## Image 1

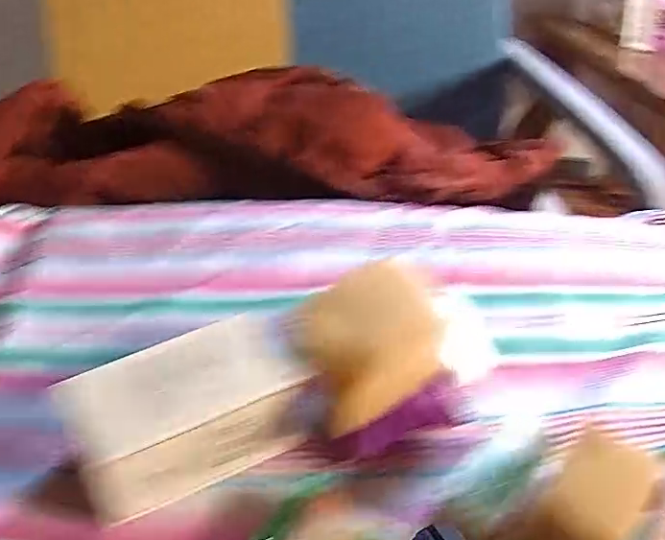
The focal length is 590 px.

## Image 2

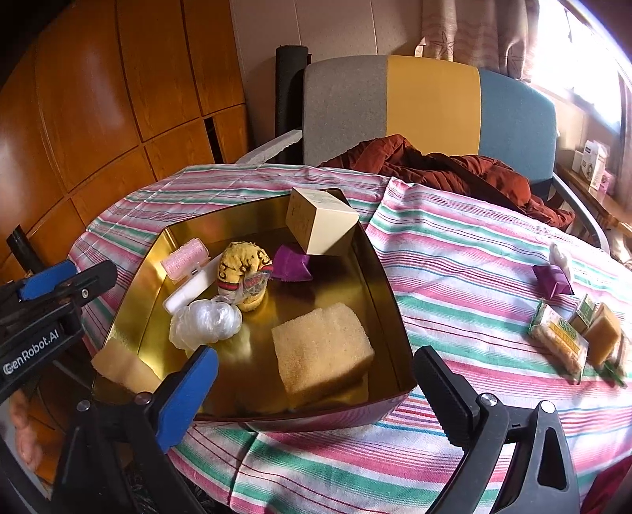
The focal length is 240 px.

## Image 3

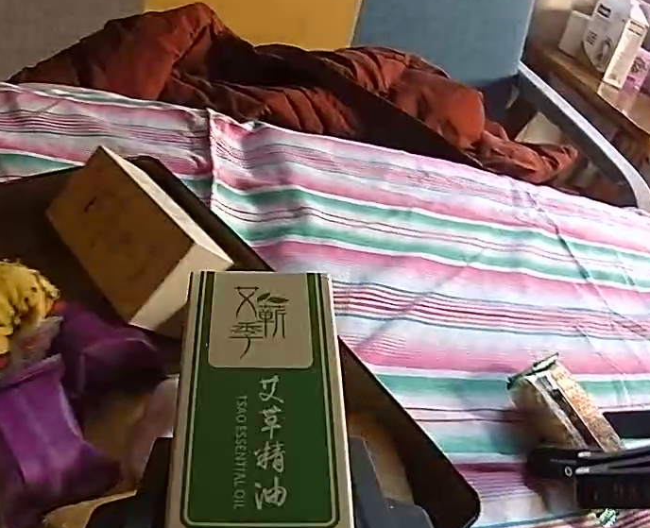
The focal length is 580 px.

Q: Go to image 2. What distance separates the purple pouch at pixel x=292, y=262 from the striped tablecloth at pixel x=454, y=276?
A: 19cm
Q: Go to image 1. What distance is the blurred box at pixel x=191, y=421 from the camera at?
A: The blurred box at pixel x=191, y=421 sits about 22cm away.
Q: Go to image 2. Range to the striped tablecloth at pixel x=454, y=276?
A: Close to 25cm.
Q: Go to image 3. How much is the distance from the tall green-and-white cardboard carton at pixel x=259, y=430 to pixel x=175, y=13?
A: I'd say 64cm.
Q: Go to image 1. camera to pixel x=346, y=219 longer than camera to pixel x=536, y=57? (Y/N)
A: N
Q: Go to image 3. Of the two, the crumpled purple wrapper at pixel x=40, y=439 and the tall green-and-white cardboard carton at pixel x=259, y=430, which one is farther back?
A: The crumpled purple wrapper, it's more distant.
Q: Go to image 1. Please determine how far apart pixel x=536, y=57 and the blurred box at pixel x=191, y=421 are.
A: 95cm
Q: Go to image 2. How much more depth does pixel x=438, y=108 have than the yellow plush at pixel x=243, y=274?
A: About 45cm.
